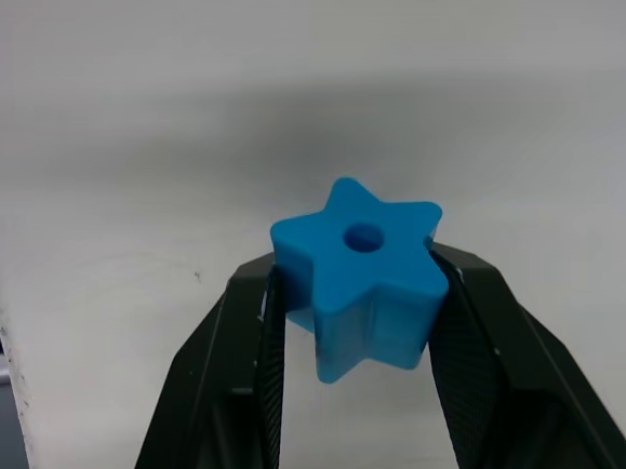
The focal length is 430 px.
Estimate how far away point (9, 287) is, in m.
0.11
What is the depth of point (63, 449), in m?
0.12
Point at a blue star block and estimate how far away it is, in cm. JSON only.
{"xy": [363, 277], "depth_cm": 7.5}
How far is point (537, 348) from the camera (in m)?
0.06
